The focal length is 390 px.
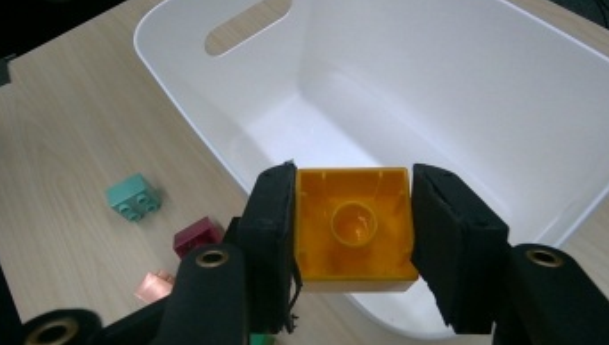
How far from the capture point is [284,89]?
0.376 meters

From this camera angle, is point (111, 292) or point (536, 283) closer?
point (536, 283)

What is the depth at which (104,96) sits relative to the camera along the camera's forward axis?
428 mm

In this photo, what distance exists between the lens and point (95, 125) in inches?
16.08

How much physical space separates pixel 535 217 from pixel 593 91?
101 millimetres

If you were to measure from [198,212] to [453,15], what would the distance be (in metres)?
0.254

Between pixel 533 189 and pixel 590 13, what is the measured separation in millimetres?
1370

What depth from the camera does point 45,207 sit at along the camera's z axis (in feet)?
1.199

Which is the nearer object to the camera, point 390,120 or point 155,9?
point 155,9

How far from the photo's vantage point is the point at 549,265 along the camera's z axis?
2.49 inches

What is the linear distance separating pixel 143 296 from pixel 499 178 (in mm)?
281

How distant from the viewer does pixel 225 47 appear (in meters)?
0.442

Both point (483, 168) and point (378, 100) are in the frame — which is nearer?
point (483, 168)

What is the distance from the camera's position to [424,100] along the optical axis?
325 millimetres

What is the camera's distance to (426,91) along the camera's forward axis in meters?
0.318

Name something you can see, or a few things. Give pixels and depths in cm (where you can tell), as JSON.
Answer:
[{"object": "white bin", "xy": [567, 72], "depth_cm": 20.8}, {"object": "dark red block", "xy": [196, 239]}, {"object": "orange block", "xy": [355, 226], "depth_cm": 9.5}]

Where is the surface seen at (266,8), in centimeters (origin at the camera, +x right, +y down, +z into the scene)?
(-4.6, -20.0, 46.9)

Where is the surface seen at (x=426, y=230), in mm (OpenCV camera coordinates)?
(27, 13, 85)
